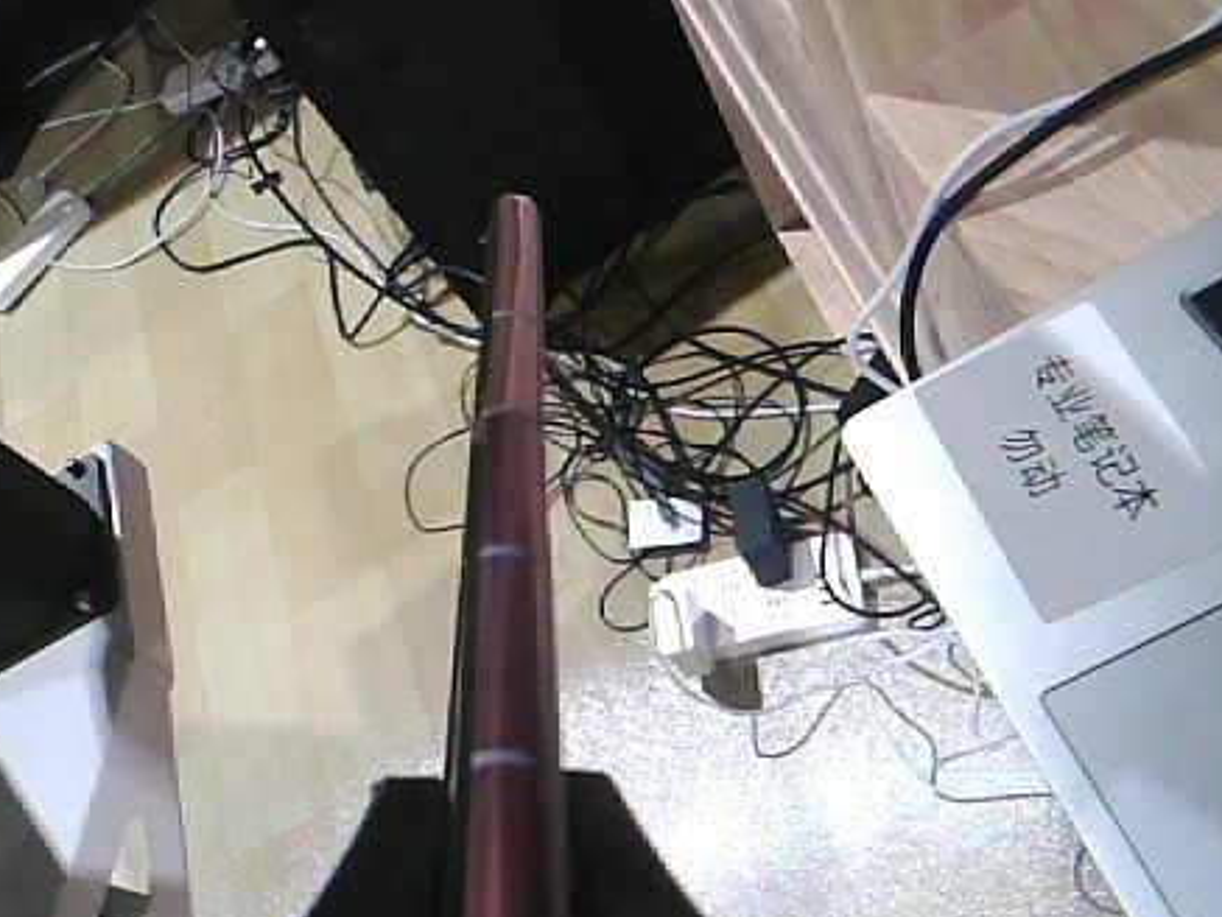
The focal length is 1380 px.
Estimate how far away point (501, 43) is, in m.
1.32
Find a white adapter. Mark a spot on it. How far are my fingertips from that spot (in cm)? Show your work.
Where the fingertips would meet: pixel (498, 878), depth ~ 12.0 cm
White adapter: pixel (711, 619), depth ~ 126.5 cm
Ahead = object depth - fingertip depth = 126.5 - 12.0 = 114.5 cm
Right of the fingertips ~ 19.5 cm
Down from the fingertips ~ 4.9 cm
Distance = sqrt(ahead**2 + right**2 + down**2) = sqrt(114.5**2 + 19.5**2 + 4.9**2) = 116.3 cm
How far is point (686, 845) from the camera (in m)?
1.19
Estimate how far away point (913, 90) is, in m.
0.45
